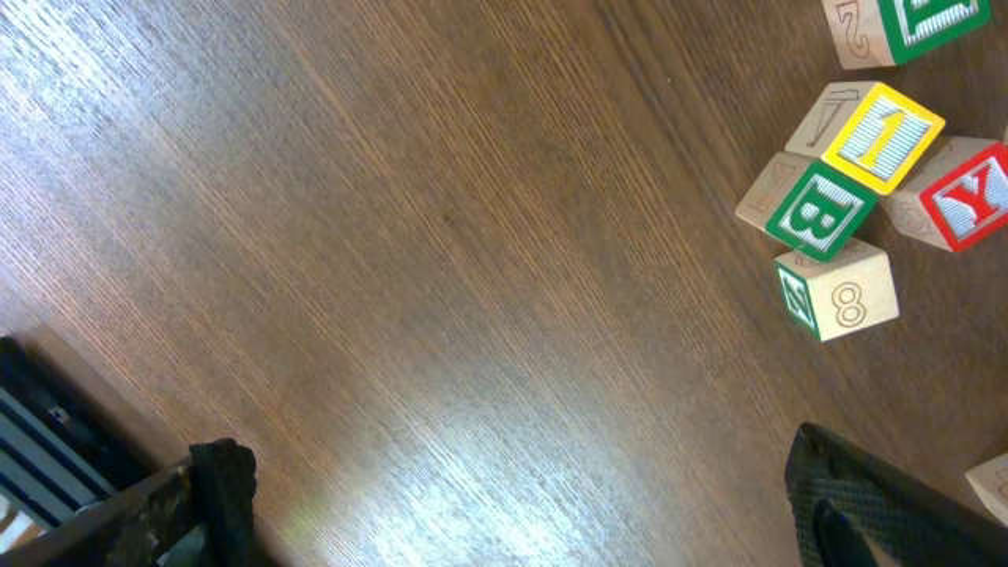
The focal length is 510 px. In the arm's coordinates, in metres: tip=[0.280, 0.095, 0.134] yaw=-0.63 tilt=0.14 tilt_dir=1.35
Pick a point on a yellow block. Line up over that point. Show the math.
Yellow block: at (890, 131)
Going straight down, the gripper lands at: (521, 257)
Gap right in the picture ≈ 0.129 m
Gap up in the picture ≈ 0.058 m
Picture right, in the arm's axes = (cos(yaw), sin(yaw)) = (cos(-0.63), sin(-0.63)) = (0.808, -0.589)
Picture up, in the arm's axes = (-sin(yaw), cos(yaw)) = (0.589, 0.808)
Move = gap right × picture right + gap up × picture up = 0.129 × (0.808, -0.589) + 0.058 × (0.589, 0.808) = (0.138, -0.029) m
Target = tip + move = (0.280, 0.095) + (0.138, -0.029) = (0.418, 0.066) m
Distance to move = √(0.138² + (-0.029)²) = 0.141 m
Lined up to begin with (within 0.02 m)? 0.141 ≥ 0.02, so no
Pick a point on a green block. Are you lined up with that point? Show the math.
Green block: at (824, 210)
Going straight down, the gripper lands at: (521, 257)
Gap right in the picture ≈ 0.113 m
Gap up in the picture ≈ 0.030 m
Picture right, in the arm's axes = (cos(yaw), sin(yaw)) = (cos(-0.63), sin(-0.63)) = (0.808, -0.589)
Picture up, in the arm's axes = (-sin(yaw), cos(yaw)) = (0.589, 0.808)
Move = gap right × picture right + gap up × picture up = 0.113 × (0.808, -0.589) + 0.030 × (0.589, 0.808) = (0.109, -0.042) m
Target = tip + move = (0.280, 0.095) + (0.109, -0.042) = (0.389, 0.053) m
Distance to move = √(0.109² + (-0.042)²) = 0.117 m
Lined up (within 0.02 m)? 0.117 ≥ 0.02, so no
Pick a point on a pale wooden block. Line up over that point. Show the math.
Pale wooden block: at (841, 290)
Going straight down, the gripper lands at: (521, 257)
Gap right in the picture ≈ 0.126 m
Gap up in the picture ≈ -0.001 m
Picture right, in the arm's axes = (cos(yaw), sin(yaw)) = (cos(-0.63), sin(-0.63)) = (0.808, -0.589)
Picture up, in the arm's axes = (-sin(yaw), cos(yaw)) = (0.589, 0.808)
Move = gap right × picture right + gap up × picture up = 0.126 × (0.808, -0.589) + (-0.001) × (0.589, 0.808) = (0.101, -0.075) m
Target = tip + move = (0.280, 0.095) + (0.101, -0.075) = (0.381, 0.020) m
Distance to move = √(0.101² + (-0.075)²) = 0.126 m
Lined up to begin with (within 0.02 m)? 0.126 ≥ 0.02, so no
